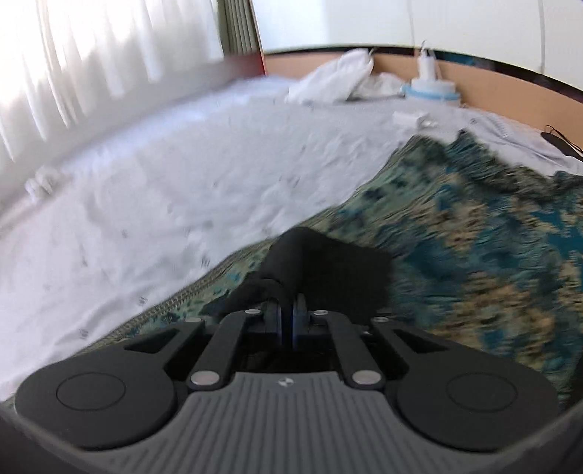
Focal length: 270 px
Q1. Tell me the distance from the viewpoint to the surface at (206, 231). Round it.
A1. The surface at (206, 231) sits about 33 cm away.

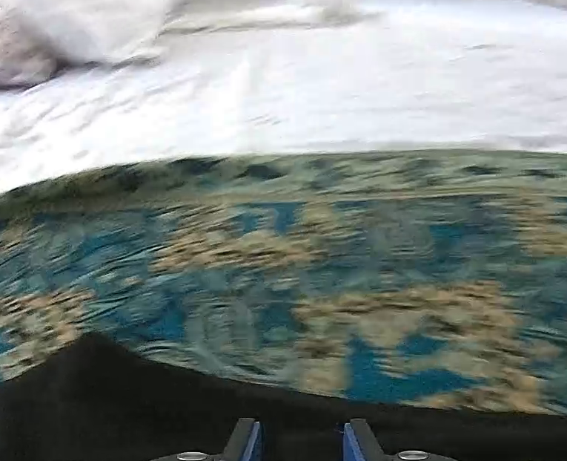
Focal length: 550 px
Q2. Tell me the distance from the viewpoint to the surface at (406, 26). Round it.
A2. The surface at (406, 26) sits about 97 cm away.

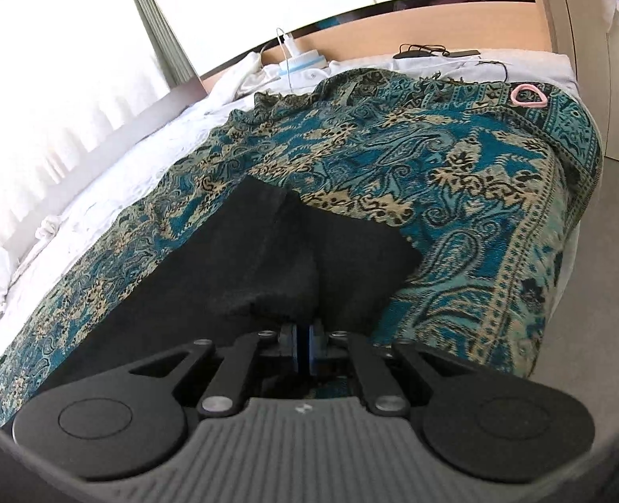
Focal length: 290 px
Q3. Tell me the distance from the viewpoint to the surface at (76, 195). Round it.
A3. The surface at (76, 195) sits about 119 cm away.

